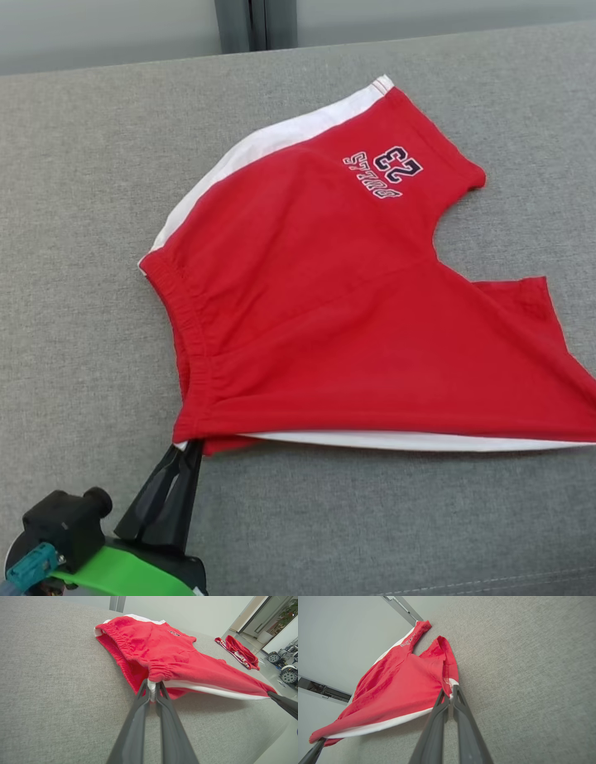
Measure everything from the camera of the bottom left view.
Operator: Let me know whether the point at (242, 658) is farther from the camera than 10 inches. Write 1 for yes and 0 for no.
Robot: 1
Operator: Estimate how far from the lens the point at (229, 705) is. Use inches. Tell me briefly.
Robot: The distance between the lens and the point at (229, 705) is 9.2 inches.
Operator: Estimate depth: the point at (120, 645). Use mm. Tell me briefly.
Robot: Measured from the camera, the point at (120, 645) is 178 millimetres away.
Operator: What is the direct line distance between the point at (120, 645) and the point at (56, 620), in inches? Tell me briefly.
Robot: The point at (120, 645) and the point at (56, 620) are 5.8 inches apart.
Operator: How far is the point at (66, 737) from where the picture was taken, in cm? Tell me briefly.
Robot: From the viewpoint of this photo, the point at (66, 737) is 10.8 centimetres away.
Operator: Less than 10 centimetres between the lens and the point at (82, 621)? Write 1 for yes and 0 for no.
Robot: 0
